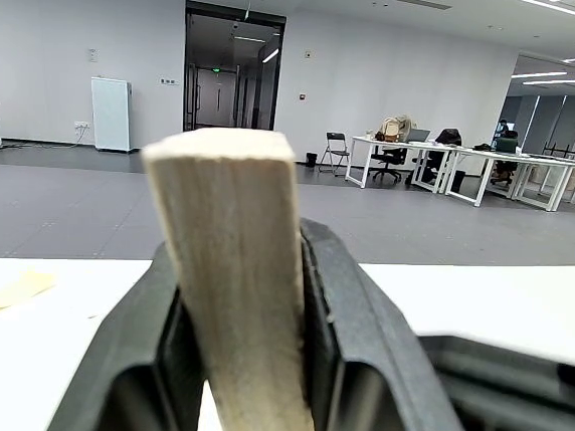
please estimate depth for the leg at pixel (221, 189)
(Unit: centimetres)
approx. 5.3 centimetres

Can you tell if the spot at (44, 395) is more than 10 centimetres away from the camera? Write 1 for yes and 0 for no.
1

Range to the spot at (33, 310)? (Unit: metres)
approx. 0.308 metres

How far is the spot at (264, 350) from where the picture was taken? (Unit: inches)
approx. 2.5 inches

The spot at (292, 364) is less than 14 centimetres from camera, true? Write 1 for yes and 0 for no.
1

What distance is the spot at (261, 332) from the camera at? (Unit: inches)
approx. 2.5 inches

